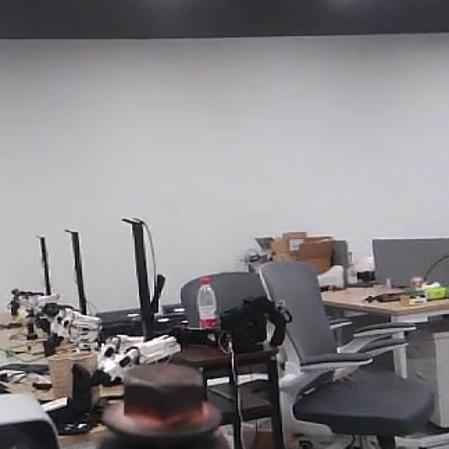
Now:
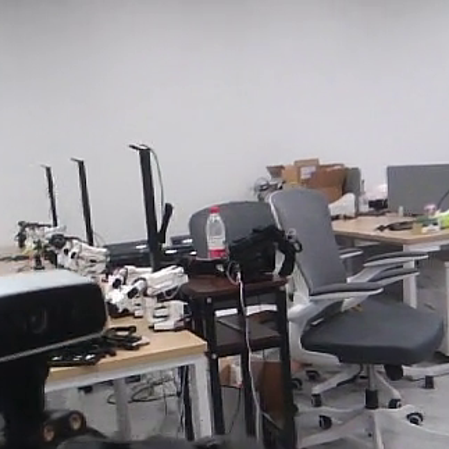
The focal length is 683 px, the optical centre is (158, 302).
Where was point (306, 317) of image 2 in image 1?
[298, 387]
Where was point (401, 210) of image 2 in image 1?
[388, 282]
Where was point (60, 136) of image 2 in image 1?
[55, 208]
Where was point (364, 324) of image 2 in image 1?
[356, 394]
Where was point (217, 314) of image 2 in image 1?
[209, 383]
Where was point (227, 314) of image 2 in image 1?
[219, 383]
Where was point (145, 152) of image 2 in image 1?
[138, 225]
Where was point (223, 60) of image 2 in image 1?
[214, 137]
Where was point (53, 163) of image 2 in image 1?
[47, 233]
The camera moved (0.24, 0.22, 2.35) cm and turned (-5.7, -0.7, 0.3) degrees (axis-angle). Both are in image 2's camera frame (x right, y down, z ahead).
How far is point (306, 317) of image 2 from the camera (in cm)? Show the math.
Same point in image 1: (298, 387)
Lens distortion: small
Without the rotation = (298, 387) rotated by (5.7, 0.7, -0.3) degrees = (306, 318)
Shift in y = 318 - 317 = 1 px, too small to triangulate
Depth ≈ 263.3 cm
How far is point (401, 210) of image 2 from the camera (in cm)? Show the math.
Same point in image 1: (388, 282)
Lens distortion: small
Without the rotation = (388, 282) rotated by (5.7, 0.7, -0.3) degrees = (399, 212)
Shift in x = 399 - 401 = -2 px, too small to triangulate
Depth ≈ 406.2 cm
